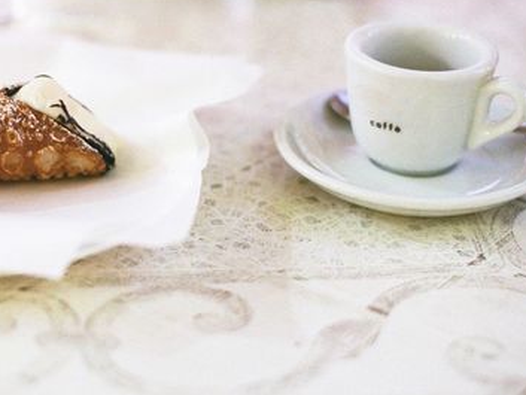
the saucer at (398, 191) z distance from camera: 24.7 inches
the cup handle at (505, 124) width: 0.9 inches
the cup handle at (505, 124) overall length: 1.4 inches
